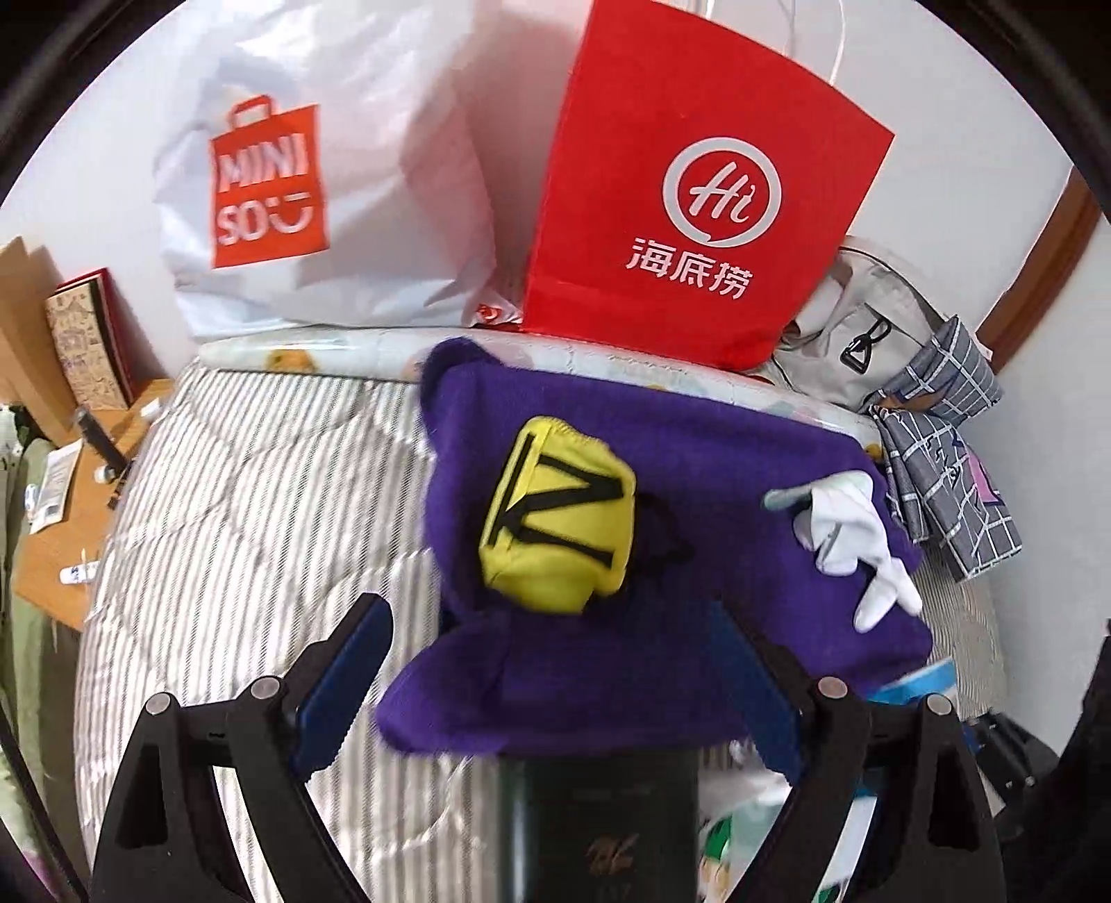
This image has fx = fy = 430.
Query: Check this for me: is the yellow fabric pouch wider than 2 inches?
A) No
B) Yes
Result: B)
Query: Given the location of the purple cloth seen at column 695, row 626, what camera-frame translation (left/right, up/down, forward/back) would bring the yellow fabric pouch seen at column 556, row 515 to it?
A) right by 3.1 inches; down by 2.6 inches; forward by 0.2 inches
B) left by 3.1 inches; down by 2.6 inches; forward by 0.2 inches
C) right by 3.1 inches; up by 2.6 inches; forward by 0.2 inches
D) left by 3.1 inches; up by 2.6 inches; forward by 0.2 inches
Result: A)
